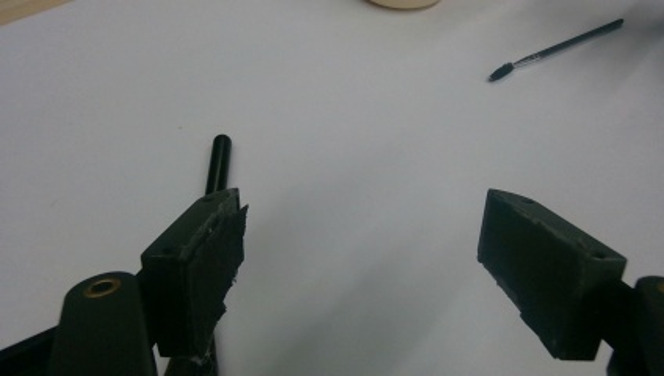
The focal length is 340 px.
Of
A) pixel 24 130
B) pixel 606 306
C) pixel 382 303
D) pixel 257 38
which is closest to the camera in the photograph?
pixel 606 306

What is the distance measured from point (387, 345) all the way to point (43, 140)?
250 mm

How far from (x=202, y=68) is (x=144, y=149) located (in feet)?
0.278

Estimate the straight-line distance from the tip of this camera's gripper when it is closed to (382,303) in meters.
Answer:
0.081

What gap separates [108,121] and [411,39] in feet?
0.800

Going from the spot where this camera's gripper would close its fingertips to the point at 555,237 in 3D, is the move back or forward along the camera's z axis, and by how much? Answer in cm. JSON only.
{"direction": "back", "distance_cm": 4.1}

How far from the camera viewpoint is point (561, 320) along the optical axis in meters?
0.070

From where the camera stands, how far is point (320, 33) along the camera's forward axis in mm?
294

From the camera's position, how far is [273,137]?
23.1cm

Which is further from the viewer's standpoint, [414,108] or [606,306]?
[414,108]

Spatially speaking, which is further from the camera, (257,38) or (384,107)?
(257,38)

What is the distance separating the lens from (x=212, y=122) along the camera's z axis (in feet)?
0.774

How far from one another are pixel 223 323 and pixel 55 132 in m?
0.179

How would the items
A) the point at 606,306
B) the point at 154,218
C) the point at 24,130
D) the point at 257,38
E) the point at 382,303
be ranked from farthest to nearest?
the point at 257,38 → the point at 24,130 → the point at 154,218 → the point at 382,303 → the point at 606,306

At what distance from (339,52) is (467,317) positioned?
0.218 meters

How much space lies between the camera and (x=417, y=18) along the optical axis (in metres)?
0.309

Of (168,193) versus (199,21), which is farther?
(199,21)

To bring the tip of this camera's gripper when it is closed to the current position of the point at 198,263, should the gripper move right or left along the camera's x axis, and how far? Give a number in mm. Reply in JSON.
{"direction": "left", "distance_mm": 37}

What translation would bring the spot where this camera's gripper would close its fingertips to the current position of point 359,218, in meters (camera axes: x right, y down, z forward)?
(0.006, 0.010, 0.086)

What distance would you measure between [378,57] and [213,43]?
0.451ft

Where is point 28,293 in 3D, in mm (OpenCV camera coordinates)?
(-152, 53, 170)

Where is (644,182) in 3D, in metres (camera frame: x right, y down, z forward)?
(0.203, -0.004, 0.220)

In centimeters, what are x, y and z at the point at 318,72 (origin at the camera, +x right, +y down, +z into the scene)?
(-1.1, -9.0, 26.6)

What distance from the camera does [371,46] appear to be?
0.286 metres

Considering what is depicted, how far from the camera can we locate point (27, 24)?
0.289 metres

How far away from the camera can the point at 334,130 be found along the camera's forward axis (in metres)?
0.236

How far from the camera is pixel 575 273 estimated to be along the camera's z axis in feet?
0.221
